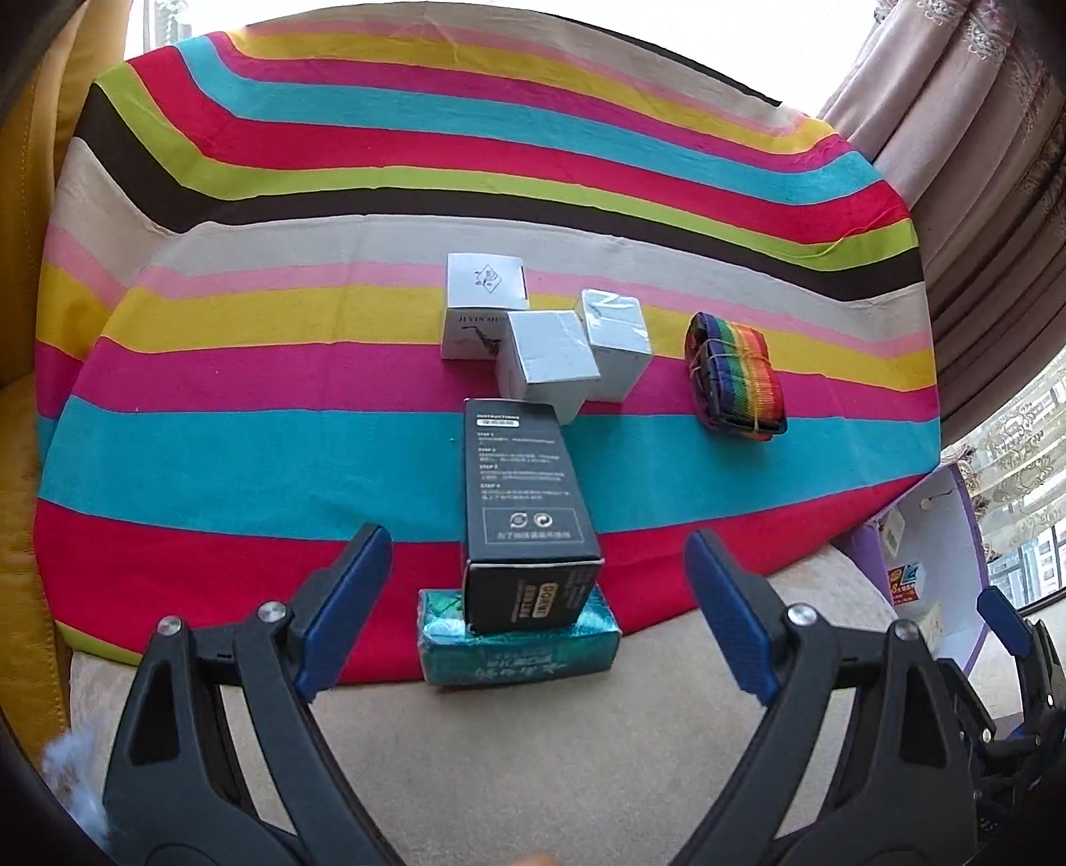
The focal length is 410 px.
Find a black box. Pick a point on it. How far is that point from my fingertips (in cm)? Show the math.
Where the fingertips would meet: pixel (537, 523), depth ≈ 13.1 cm
Black box: pixel (531, 554), depth ≈ 10.3 cm
Ahead = object depth - fingertip depth = 10.3 - 13.1 = -2.8 cm
Right of the fingertips ≈ -0.1 cm
Down from the fingertips ≈ 0.1 cm
Total distance = √(ahead² + right² + down²) = √((-2.8)² + (-0.1)² + 0.1²) = 2.8 cm
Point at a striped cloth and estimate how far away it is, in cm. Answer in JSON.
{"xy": [268, 196], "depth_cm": 25.6}
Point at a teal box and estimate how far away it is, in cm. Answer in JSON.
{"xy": [457, 657], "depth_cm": 11.7}
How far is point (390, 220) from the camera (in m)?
0.27
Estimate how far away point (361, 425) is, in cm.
18.5
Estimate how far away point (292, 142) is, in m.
0.28
